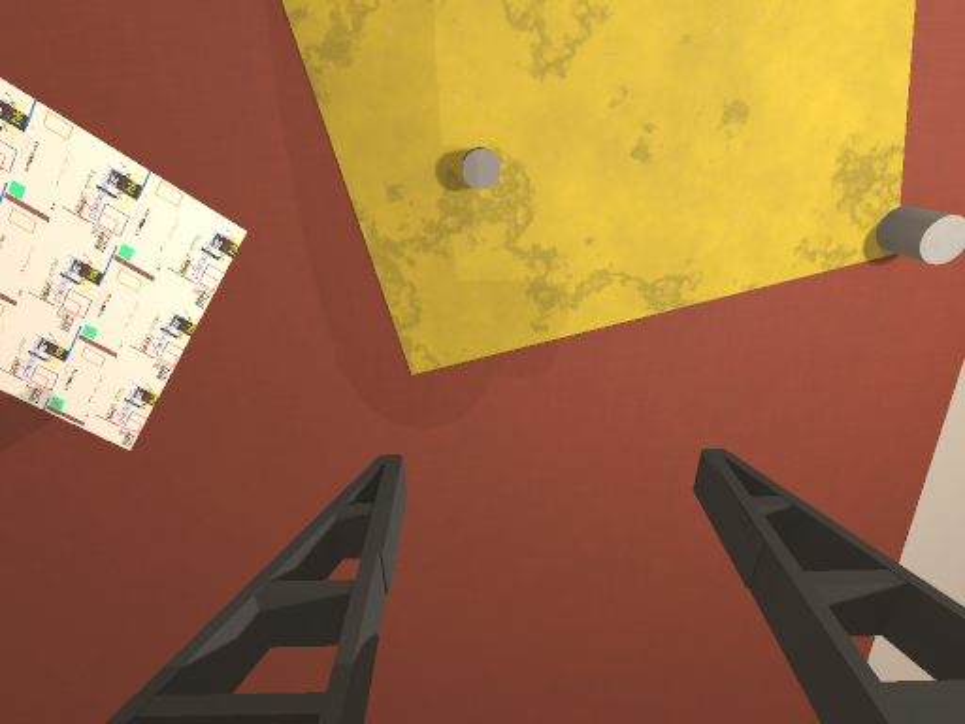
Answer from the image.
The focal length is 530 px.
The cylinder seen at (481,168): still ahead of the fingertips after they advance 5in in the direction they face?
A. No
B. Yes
B
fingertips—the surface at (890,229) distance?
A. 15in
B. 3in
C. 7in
A
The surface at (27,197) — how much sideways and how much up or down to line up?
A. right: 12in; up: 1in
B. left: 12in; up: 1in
B
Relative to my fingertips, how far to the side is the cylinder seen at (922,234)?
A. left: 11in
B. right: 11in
B
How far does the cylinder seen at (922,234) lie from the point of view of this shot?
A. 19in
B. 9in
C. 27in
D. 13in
D
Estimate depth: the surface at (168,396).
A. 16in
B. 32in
A
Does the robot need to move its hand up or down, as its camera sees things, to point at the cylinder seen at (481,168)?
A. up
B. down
A
